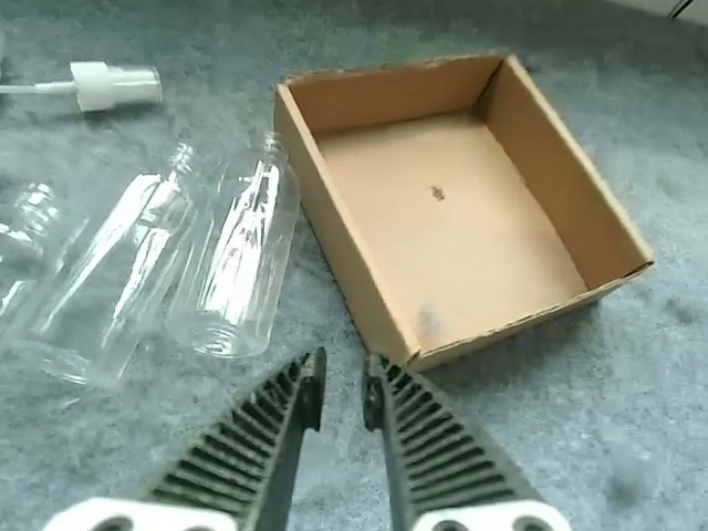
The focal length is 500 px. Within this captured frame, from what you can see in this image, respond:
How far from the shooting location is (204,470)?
8.4cm

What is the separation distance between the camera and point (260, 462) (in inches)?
3.47

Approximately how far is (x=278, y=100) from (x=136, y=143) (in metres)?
0.079

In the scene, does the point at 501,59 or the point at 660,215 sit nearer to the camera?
the point at 501,59

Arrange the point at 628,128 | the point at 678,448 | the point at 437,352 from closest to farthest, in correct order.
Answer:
the point at 437,352 < the point at 678,448 < the point at 628,128

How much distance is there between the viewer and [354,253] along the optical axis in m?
0.218

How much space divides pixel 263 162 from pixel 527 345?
173 mm

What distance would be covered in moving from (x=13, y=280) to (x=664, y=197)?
385mm

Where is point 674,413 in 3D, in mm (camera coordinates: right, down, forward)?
(163, 78, 265)

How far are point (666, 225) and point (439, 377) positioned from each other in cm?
20.6

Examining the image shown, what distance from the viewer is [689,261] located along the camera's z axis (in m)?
0.323

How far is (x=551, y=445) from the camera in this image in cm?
23.9

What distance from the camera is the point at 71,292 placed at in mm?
216

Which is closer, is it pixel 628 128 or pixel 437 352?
pixel 437 352

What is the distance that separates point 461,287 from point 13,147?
234 mm

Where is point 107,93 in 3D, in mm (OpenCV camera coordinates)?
(-132, -88, 255)

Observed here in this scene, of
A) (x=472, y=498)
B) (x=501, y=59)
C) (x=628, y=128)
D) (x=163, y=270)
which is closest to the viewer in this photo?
(x=472, y=498)

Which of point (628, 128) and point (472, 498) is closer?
point (472, 498)

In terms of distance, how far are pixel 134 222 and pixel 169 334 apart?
6.0 centimetres

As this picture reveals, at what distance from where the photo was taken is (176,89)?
11.21 inches

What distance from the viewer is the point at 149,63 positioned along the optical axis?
289mm

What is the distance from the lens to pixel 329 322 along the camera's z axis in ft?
0.787

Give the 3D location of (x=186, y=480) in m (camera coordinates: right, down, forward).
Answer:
(-0.029, 0.035, 0.082)
